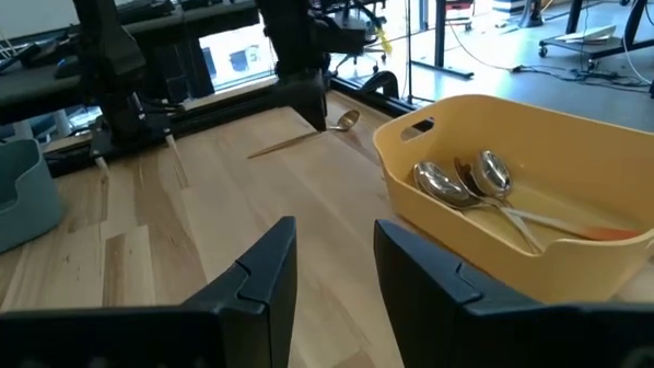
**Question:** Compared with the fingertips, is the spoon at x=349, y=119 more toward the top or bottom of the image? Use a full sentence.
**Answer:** The spoon at x=349, y=119 is nearer the top of the image than the fingertips.

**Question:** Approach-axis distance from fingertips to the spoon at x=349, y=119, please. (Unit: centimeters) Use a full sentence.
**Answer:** Moving straight along its axis, the tool tip reaches the level of the spoon at x=349, y=119 after 42.5 cm.

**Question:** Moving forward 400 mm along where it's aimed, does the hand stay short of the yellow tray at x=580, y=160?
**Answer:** no

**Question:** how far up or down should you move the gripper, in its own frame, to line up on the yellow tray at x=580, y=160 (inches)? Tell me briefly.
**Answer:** Move 1.6 in down.

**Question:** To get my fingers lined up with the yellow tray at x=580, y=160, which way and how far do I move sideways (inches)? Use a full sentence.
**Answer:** The left-right offset of the yellow tray at x=580, y=160 with respect to the end effector is 8.5 in right.

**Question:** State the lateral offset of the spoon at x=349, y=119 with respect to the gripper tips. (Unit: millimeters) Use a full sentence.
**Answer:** Compared with the fingertips, the spoon at x=349, y=119 sits off to the side by 47 mm right.

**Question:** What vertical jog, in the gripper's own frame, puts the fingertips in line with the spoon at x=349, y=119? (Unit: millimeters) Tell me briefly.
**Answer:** Move 58 mm down.

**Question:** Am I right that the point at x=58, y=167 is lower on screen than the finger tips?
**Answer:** No.

